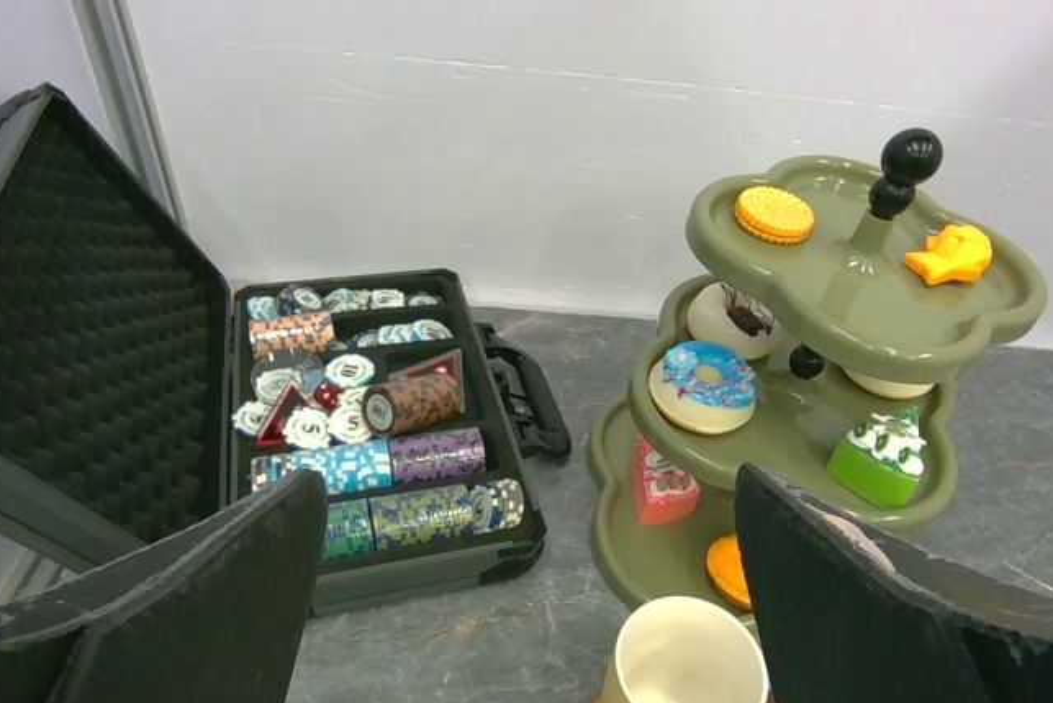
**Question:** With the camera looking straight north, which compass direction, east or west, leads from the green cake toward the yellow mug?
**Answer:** west

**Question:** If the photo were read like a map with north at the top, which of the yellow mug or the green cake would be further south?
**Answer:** the yellow mug

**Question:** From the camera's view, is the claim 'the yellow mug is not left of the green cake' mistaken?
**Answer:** yes

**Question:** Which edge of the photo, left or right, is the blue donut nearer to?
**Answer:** right

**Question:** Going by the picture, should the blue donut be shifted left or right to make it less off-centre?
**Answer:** left

